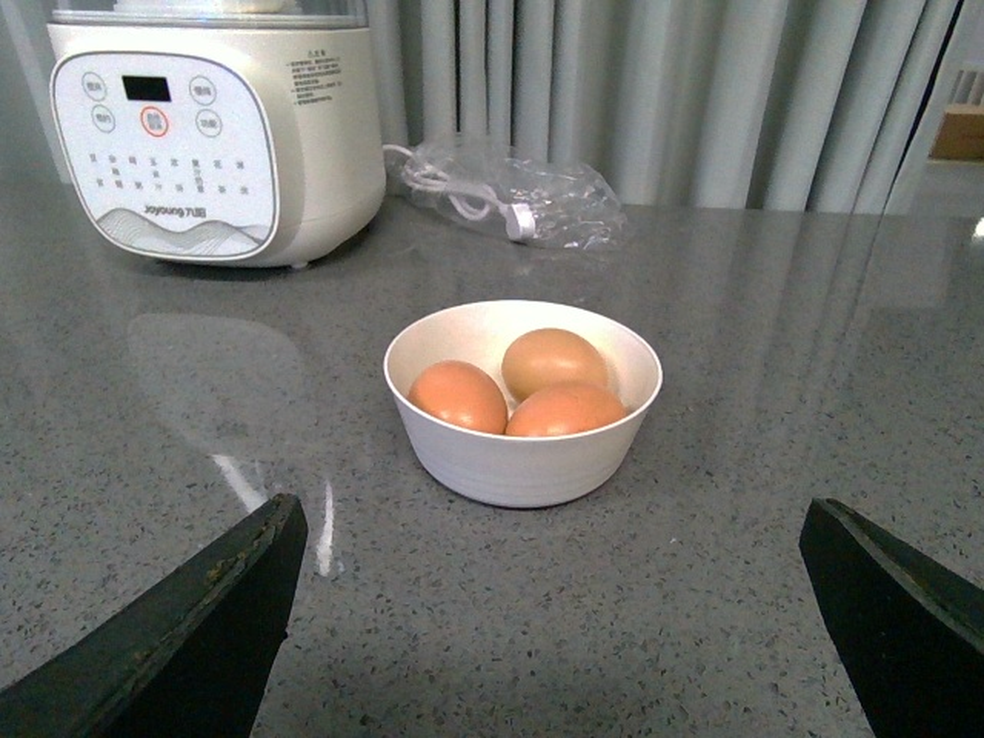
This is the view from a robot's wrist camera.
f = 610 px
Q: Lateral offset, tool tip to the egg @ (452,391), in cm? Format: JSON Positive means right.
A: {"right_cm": -2.5}
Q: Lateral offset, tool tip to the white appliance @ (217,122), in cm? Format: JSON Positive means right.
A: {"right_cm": -18.6}
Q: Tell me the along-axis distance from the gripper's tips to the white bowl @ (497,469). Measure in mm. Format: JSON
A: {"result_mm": 109}
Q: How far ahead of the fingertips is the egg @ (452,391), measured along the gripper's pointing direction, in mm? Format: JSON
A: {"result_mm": 143}
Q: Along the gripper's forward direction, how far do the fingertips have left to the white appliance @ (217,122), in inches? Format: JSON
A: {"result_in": 13.5}
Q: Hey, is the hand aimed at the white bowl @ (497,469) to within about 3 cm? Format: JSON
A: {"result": false}
